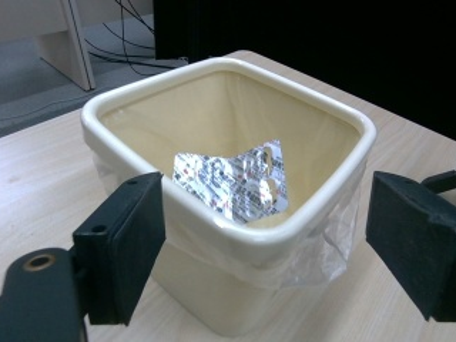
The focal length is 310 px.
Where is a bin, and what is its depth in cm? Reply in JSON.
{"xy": [215, 107], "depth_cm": 29.6}
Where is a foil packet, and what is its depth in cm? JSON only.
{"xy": [238, 183], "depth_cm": 22.1}
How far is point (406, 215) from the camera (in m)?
0.080
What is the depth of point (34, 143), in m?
0.387
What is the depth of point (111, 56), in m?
1.949
